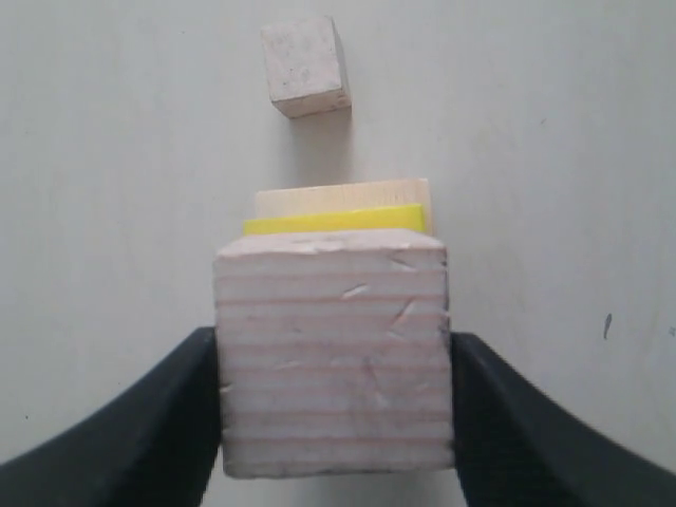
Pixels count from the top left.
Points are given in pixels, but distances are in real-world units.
The Euclidean distance from the point at (393, 335) to the point at (246, 470) measures 4 cm.
The point at (352, 29) lies at roughly 31 cm from the camera.
The depth of the point at (393, 335) is 11 cm.
